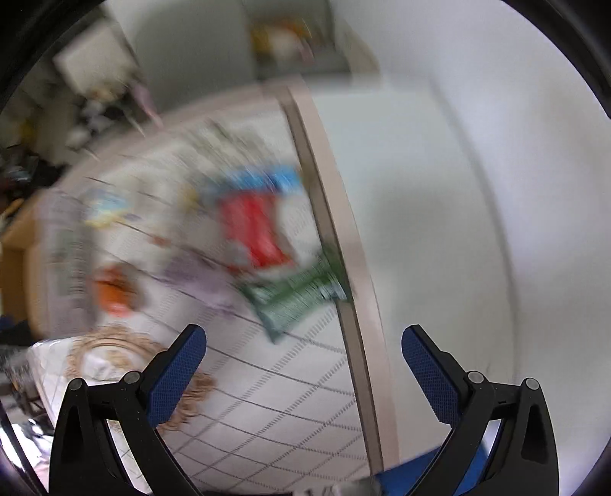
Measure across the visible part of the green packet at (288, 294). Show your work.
True size ≈ 11.7 cm
Opposite edges: (257, 313), (342, 265)
Size in the image = √((342 − 257)² + (313 − 265)²) = 98 px
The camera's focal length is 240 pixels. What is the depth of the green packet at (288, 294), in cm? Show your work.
Distance = focal length × true size / size in the image = 240 × 11.7 / 98 = 28.7 cm
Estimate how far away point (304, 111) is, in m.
0.309
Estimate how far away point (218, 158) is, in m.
0.296
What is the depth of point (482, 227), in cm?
29.4
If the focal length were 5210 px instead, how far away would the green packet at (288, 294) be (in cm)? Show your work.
Distance = focal length × true size / size in the image = 5210 × 11.7 / 98 = 622.0 cm
